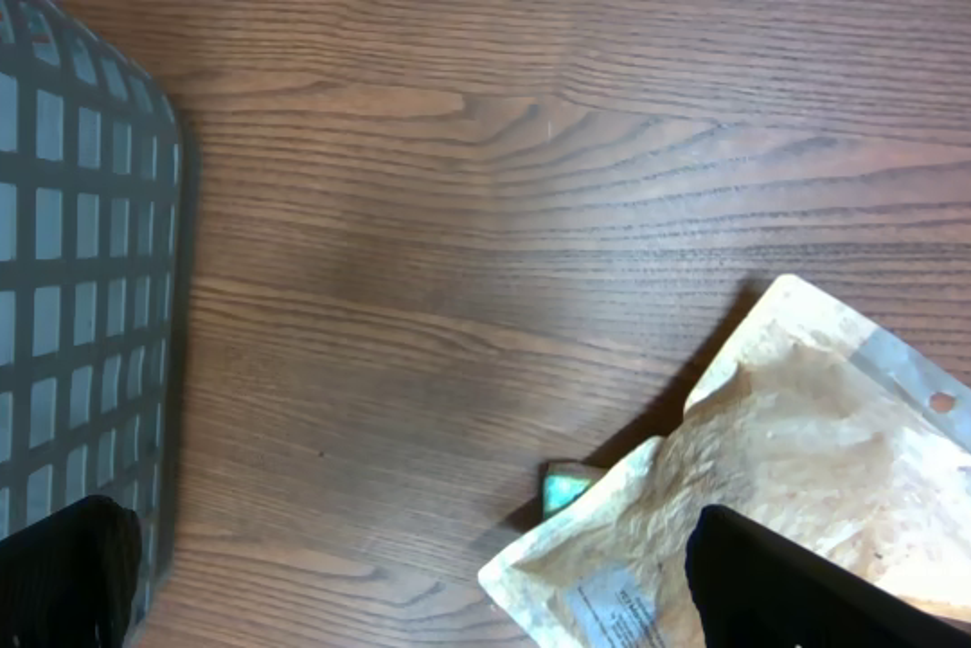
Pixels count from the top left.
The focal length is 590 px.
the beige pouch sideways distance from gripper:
17.2cm to the right.
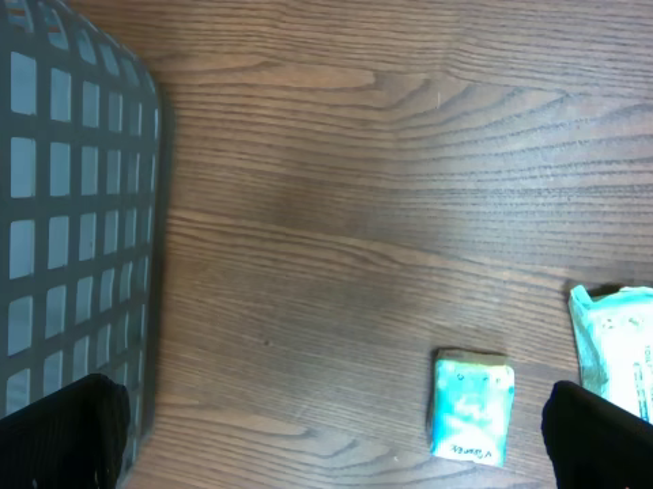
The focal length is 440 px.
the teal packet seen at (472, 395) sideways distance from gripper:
9.9cm to the right.
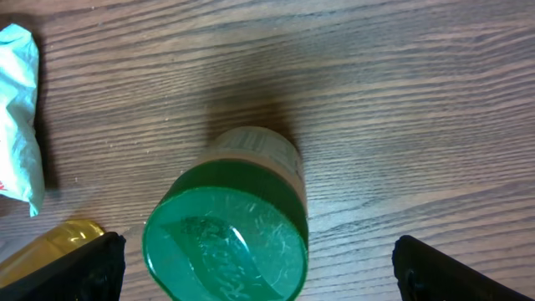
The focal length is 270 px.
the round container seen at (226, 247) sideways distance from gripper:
1.4cm to the left.
